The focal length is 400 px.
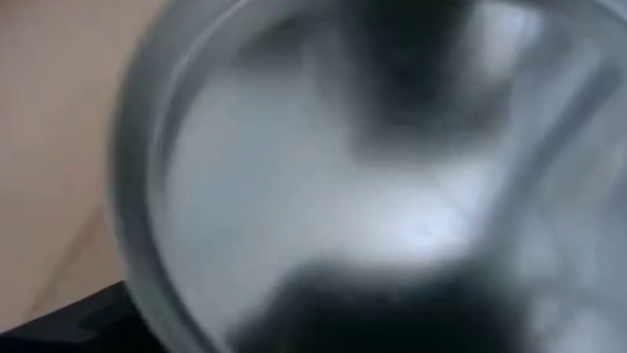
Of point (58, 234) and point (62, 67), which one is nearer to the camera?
point (58, 234)

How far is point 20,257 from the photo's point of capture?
5.79 inches

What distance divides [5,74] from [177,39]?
0.078m

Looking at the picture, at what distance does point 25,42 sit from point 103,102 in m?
0.058

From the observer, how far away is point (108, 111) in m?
0.174

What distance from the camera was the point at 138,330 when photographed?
0.217 ft

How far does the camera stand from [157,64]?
7.15 inches

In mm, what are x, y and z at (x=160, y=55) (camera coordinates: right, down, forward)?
(-68, -53, 183)

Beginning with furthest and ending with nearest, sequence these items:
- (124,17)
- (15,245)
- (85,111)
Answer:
(124,17) → (85,111) → (15,245)

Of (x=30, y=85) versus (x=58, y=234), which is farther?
(x=30, y=85)

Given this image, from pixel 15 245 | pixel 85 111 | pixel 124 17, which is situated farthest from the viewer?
pixel 124 17

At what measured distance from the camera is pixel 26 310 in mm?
138

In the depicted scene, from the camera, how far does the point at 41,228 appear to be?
0.152 meters

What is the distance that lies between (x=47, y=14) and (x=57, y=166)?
0.294 feet

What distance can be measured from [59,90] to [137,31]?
1.71 inches

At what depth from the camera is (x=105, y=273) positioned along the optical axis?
141 mm

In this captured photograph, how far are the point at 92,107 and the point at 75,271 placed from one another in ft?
0.233

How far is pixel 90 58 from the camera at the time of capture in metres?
0.189

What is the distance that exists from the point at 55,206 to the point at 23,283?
0.096 ft

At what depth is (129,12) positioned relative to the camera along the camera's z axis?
0.658ft

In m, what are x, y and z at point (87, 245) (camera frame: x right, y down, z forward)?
(-0.081, 0.025, 0.147)

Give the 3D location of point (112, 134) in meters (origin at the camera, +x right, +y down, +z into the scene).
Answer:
(-0.080, -0.017, 0.166)
